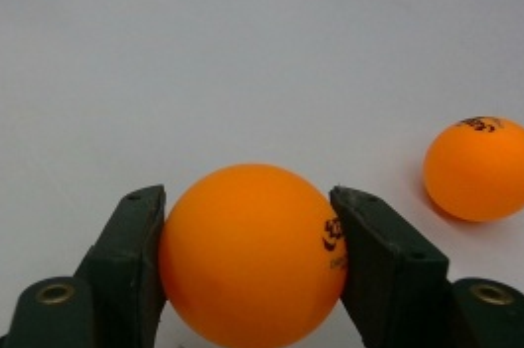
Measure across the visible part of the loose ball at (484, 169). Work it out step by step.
Physical size: about 3.9 cm
Endpoints: (484, 117), (484, 222)
Apparent size = 222 - 117 = 105 px
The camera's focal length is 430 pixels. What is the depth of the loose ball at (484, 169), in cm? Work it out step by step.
Distance from the camera = focal length * physical size / apparent size = 430 * 3.9 / 105 = 16.0 cm
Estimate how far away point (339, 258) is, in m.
0.075
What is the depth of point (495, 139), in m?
0.149
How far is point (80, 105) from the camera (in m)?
0.192
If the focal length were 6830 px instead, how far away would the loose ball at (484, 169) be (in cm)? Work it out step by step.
Distance from the camera = focal length * physical size / apparent size = 6830 * 3.9 / 105 = 253.7 cm
